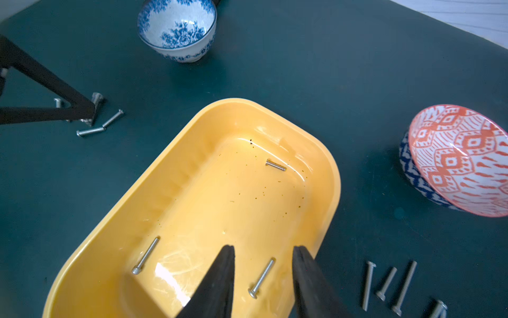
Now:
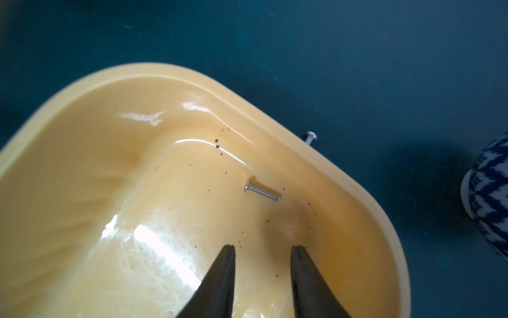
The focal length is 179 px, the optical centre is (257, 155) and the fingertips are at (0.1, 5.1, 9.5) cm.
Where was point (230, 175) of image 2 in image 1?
[258, 157]
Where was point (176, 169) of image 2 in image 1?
[229, 154]
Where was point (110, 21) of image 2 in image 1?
[200, 91]
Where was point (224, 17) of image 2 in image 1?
[253, 84]
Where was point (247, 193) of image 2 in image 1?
[267, 167]
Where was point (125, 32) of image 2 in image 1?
[207, 95]
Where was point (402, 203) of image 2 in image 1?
[364, 174]
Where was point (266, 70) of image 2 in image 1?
[276, 107]
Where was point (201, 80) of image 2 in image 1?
[251, 103]
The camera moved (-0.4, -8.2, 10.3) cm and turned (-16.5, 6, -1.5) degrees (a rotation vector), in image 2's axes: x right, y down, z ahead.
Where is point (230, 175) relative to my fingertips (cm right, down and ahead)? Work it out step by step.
Same point in image 1: (258, 157)
Lens distortion: small
Corrected for the turn = (258, 157) rotated by (16.5, -6, 1.5) degrees = (239, 104)
Shift in y = 104 - 175 = -71 px
Pixels from centre = 104 - 155 = -51 px
Depth = (focal length * move down - pixels from centre * move ahead) / shift = (179 * (-8.2) - (-51) * 10.3) / (-71) = (-1467.8 - (-525.3)) / (-71) = -942.5 / (-71) = 13.3 cm
Right of the camera = (x - centre x) * depth / focal length = (230 - 257) * 13.3 / 179 = -2.0 cm
Down from the camera = (y - centre y) * depth / focal length = (175 - 155) * 13.3 / 179 = 1.5 cm
Offset = (right, down, depth) - fingertips = (-2.0, 1.5, 13.3) - (0.1, 5.1, 9.5) = (-2.1, -3.6, 3.8) cm
If I closed now, would that point be between the fingertips? no
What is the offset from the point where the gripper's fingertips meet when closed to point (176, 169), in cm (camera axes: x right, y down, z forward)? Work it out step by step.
Same point in image 1: (229, 154)
Lens distortion: small
Corrected for the turn = (229, 154) rotated by (16.5, -6, 1.5) degrees = (208, 99)
Shift in y = 99 - 169 = -70 px
Pixels from centre = 99 - 155 = -56 px
Depth = (focal length * move down - pixels from centre * move ahead) / shift = (179 * (-8.2) - (-56) * 10.3) / (-70) = (-1467.8 - (-576.8)) / (-70) = -891 / (-70) = 12.7 cm
Right of the camera = (x - centre x) * depth / focal length = (176 - 257) * 12.7 / 179 = -5.7 cm
Down from the camera = (y - centre y) * depth / focal length = (169 - 155) * 12.7 / 179 = 1.0 cm
Offset = (right, down, depth) - fingertips = (-5.7, 1.0, 12.7) - (0.1, 5.1, 9.5) = (-5.8, -4.1, 3.2) cm
If I closed now, would that point be between the fingertips? no
